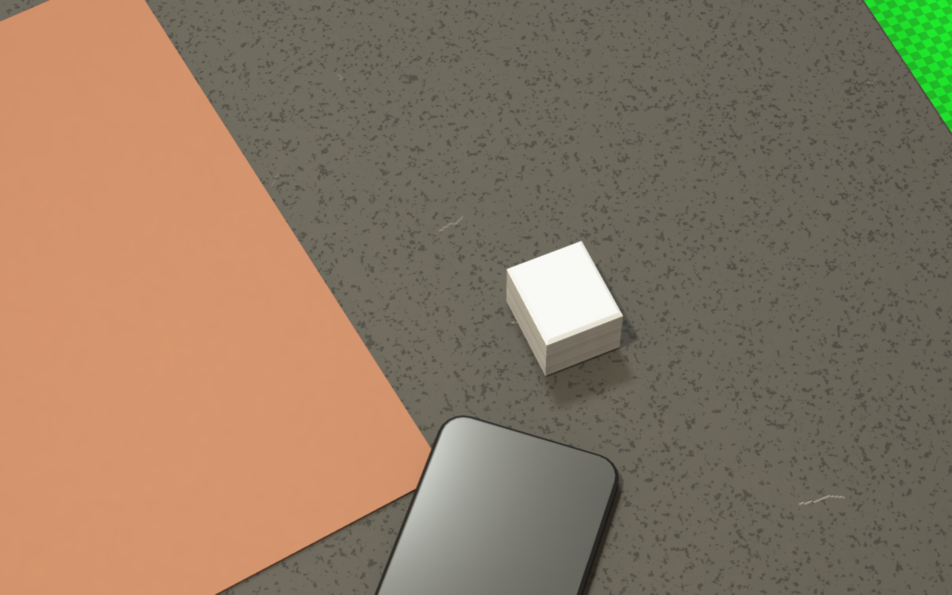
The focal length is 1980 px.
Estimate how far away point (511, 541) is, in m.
0.712
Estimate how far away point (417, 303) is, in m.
0.774
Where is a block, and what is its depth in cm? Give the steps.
Position in the image: (564, 308)
Opposite edges: (538, 257), (590, 357)
Span in the image = sqrt((590 - 538)^2 + (357 - 257)^2) = 113 px
True span ≈ 4.3 cm
Depth = focal length * true span / span in the image = 1980 * 4.3 / 113 = 75.3 cm
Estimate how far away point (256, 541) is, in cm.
72.1
